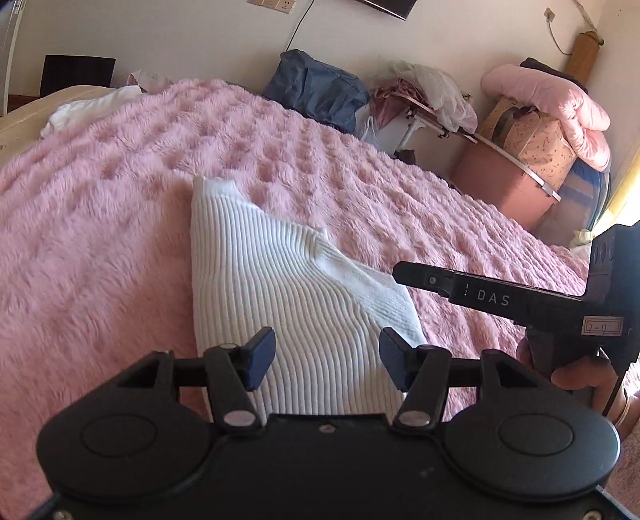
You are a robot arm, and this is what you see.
Point (493, 391) sits 0.07 meters from the camera.
Point (552, 215) sits 1.42 meters from the camera.
Point (434, 129) sits 1.53 meters from the camera.
Point (185, 426) sits 0.05 meters from the camera.
